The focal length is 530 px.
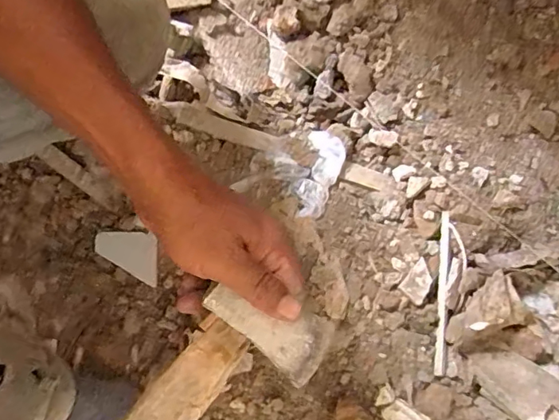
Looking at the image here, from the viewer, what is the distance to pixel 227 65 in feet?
2.041

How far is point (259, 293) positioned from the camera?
33.3cm

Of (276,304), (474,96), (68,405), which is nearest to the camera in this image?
(276,304)

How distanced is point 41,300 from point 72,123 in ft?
0.967

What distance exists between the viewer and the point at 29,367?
0.463 metres

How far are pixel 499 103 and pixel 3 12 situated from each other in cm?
48.1

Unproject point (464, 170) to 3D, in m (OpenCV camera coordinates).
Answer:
(0.196, -0.041, 0.564)

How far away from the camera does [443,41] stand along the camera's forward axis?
59.9 centimetres

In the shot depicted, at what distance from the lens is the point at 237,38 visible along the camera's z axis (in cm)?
62.6

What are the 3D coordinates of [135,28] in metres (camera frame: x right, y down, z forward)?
(-0.107, -0.135, 0.403)

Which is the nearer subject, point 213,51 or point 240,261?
point 240,261

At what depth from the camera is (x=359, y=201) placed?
0.582 metres

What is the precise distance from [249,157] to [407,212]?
0.181 meters

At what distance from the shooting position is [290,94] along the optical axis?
0.607 m

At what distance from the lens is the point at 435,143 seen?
0.583 metres

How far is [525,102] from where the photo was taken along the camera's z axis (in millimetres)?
578

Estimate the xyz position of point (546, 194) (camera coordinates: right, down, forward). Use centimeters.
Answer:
(27.5, -1.5, 54.8)

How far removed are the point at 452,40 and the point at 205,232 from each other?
41.4cm

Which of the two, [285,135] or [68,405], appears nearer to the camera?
[68,405]

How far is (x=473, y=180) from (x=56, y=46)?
0.420 metres

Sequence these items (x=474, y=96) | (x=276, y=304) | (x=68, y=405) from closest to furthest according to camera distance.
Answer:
(x=276, y=304) < (x=68, y=405) < (x=474, y=96)

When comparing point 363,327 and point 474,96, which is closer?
point 363,327

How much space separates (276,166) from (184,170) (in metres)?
0.258
